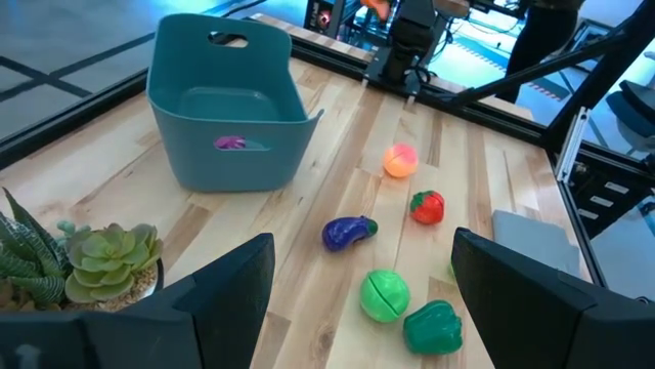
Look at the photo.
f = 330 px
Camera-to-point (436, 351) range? Around 310 millimeters.
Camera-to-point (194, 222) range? Around 374 millimeters.
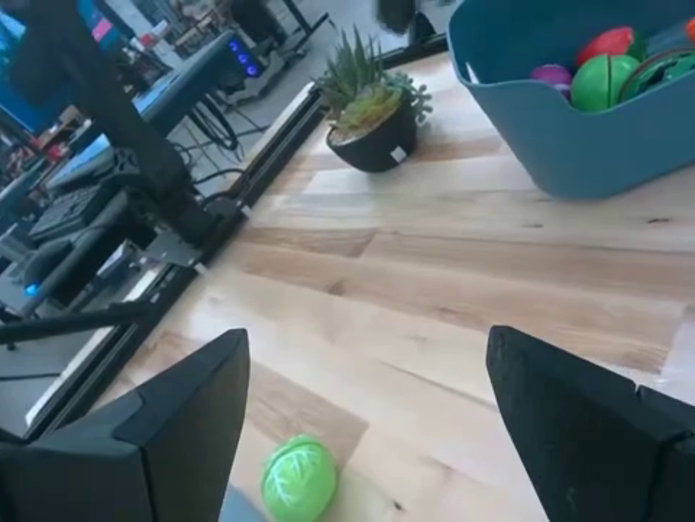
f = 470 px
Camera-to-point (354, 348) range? Around 378 millimeters.
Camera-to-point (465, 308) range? Around 340 millimeters.
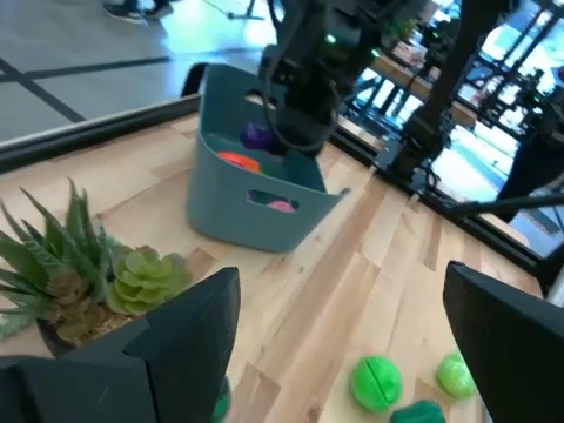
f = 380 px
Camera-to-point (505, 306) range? Around 74 millimeters.
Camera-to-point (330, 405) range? Around 362 millimeters.
